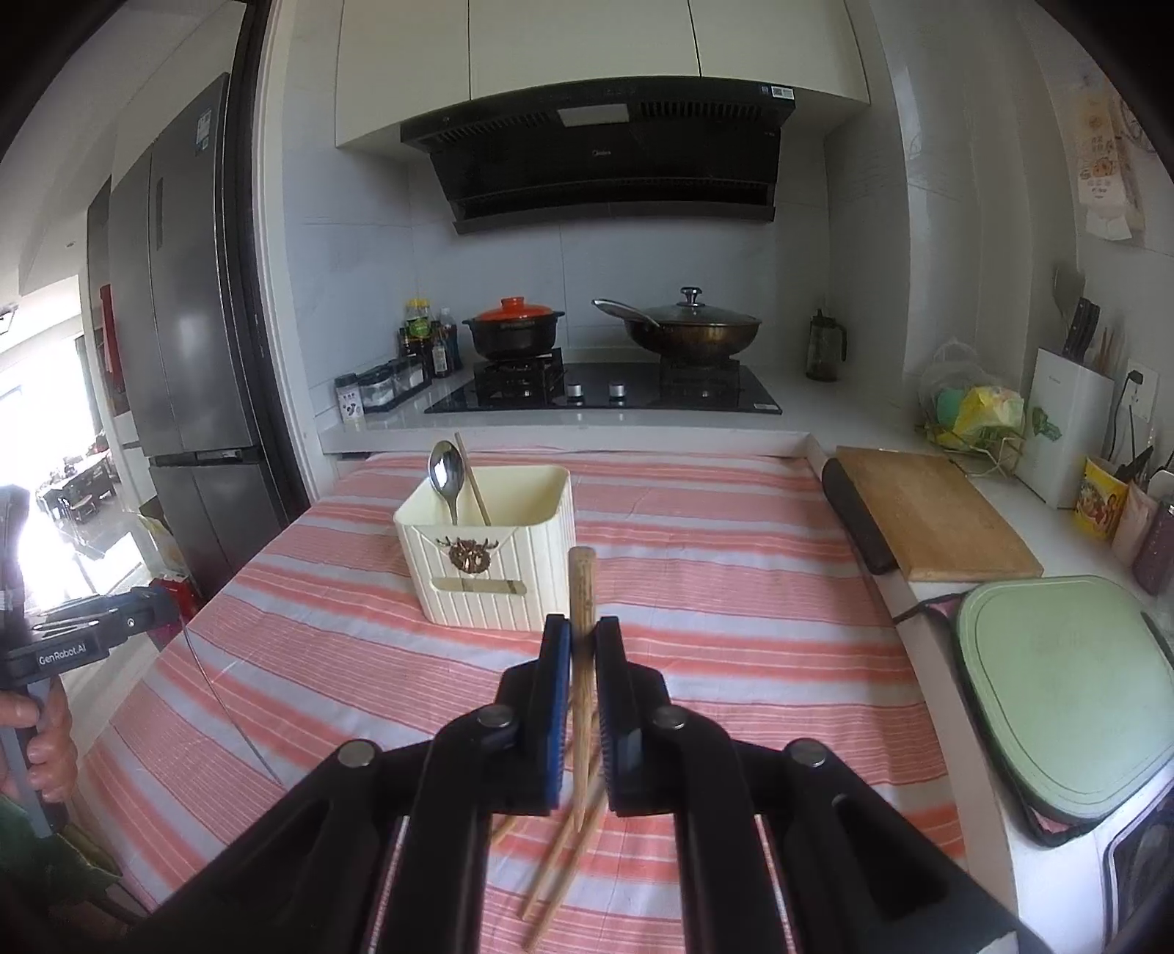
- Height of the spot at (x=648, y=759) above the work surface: 24.9 centimetres
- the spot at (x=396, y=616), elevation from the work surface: 0.0 centimetres
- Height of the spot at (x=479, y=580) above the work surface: 6.3 centimetres
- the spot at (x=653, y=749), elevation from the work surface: 25.0 centimetres
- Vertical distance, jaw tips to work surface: 22.6 centimetres
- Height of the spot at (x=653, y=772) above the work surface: 25.0 centimetres
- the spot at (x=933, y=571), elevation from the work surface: 7.4 centimetres
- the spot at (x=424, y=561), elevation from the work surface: 8.2 centimetres
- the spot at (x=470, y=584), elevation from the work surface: 5.6 centimetres
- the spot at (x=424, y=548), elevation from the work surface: 9.8 centimetres
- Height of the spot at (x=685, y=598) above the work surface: 0.0 centimetres
